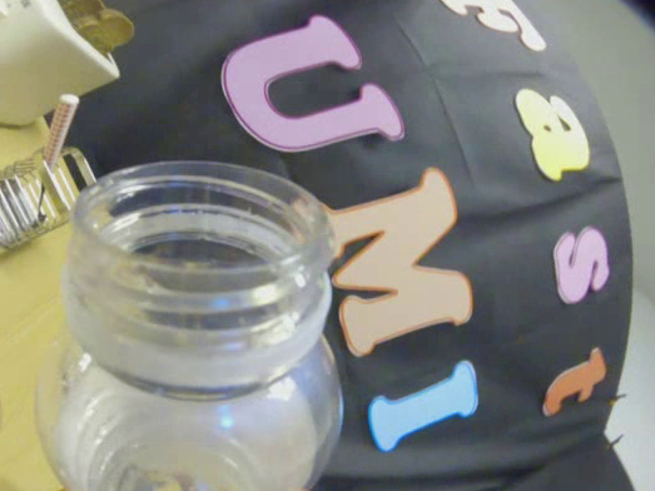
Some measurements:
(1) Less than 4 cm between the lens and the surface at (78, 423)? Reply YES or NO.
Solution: NO.
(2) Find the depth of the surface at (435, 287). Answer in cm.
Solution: 86 cm.
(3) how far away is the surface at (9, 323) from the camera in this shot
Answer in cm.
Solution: 28 cm.
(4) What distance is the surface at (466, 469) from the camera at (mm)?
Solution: 910 mm.
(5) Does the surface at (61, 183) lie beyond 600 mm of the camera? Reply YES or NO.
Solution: NO.
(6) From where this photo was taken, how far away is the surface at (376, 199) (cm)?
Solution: 82 cm.
